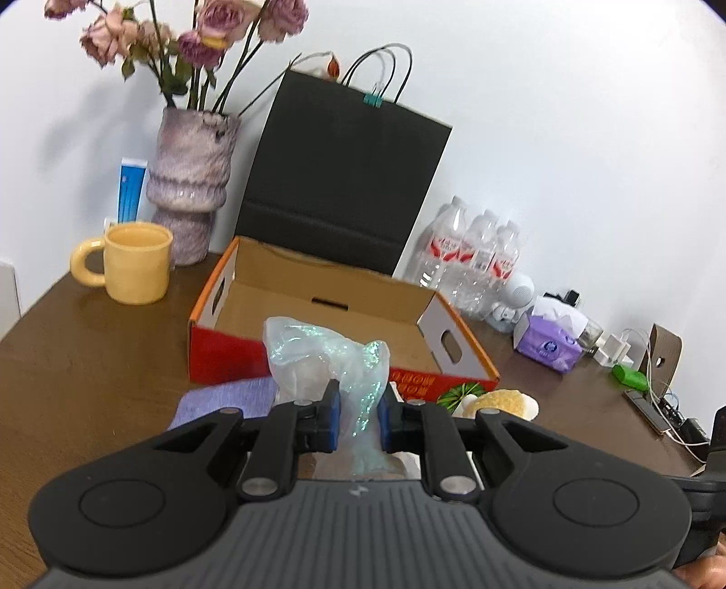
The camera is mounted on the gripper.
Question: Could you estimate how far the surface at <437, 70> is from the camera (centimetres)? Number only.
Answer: 49.8

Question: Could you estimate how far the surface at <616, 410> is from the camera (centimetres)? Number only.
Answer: 56.0

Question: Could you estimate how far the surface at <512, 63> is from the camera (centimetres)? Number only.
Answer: 49.9

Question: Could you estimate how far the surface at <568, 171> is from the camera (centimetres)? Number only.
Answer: 63.3

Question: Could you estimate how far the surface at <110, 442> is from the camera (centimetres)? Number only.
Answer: 20.3

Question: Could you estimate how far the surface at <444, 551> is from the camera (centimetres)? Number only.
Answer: 4.2

